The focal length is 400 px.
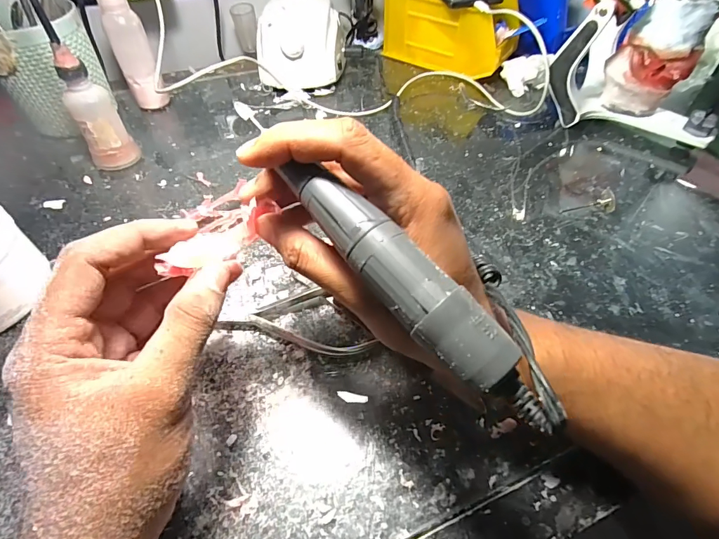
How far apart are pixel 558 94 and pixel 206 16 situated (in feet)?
1.565

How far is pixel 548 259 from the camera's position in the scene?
0.336 m

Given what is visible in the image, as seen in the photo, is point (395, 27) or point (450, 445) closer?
point (450, 445)

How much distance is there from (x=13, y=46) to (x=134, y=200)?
0.167 metres

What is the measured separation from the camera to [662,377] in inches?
7.52

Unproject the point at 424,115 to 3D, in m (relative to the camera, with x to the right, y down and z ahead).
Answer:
(0.082, -0.190, 0.482)

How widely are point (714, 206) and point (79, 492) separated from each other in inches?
20.97

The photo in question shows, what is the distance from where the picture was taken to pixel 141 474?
0.514 ft

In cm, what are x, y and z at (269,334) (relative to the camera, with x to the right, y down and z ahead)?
(-6.4, 4.6, 28.8)

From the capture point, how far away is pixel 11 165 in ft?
1.367

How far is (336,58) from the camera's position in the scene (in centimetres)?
50.8

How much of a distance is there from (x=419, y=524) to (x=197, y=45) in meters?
0.633

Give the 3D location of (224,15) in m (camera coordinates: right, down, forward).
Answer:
(-0.186, -0.353, 0.551)

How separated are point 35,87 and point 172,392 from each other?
399mm

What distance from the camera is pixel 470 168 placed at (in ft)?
1.362

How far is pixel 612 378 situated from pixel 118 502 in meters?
0.217

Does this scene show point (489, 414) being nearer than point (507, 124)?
Yes

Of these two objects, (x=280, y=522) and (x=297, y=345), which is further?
(x=297, y=345)

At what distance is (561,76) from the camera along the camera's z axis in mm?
420

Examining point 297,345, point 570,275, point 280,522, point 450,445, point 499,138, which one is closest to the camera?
point 280,522

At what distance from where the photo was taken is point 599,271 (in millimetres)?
328

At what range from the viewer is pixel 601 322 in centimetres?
29.5

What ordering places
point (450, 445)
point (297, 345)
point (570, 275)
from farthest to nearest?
1. point (570, 275)
2. point (297, 345)
3. point (450, 445)
